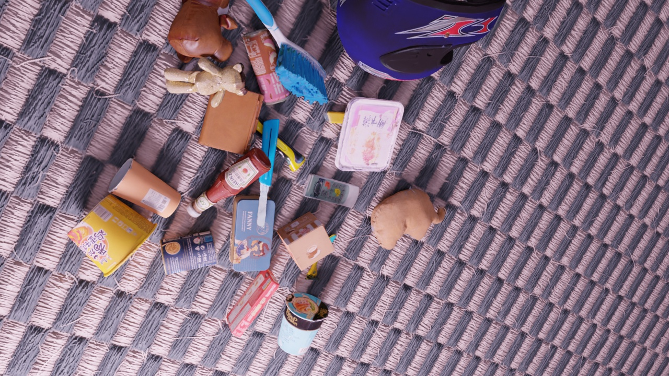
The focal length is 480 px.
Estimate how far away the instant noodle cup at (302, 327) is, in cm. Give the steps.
Edge pixels: (313, 295), (282, 349)
Real size across the line of sight ≈ 15.2 cm
Apparent size = √((313 − 282)² + (349 − 295)²) = 62 px
Distance = focal length × real size / apparent size = 480 × 15.2 / 62 = 117.7 cm
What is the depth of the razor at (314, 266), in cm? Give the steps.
Edge pixels: (332, 234), (309, 279)
Real size across the line of sight ≈ 12.4 cm
Apparent size = √((332 − 309)² + (279 − 234)²) = 51 px
Distance = focal length × real size / apparent size = 480 × 12.4 / 51 = 116.7 cm
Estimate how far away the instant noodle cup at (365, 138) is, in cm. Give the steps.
Edge pixels: (376, 98), (362, 171)
Real size across the line of sight ≈ 16.9 cm
Apparent size = √((376 − 362)² + (171 − 98)²) = 74 px
Distance = focal length × real size / apparent size = 480 × 16.9 / 74 = 109.6 cm
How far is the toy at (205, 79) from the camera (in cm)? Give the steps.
Edge pixels: (164, 76), (246, 90)
Real size across the line of sight ≈ 15.9 cm
Apparent size = √((246 − 164)² + (90 − 76)²) = 83 px
Distance = focal length × real size / apparent size = 480 × 15.9 / 83 = 92.0 cm
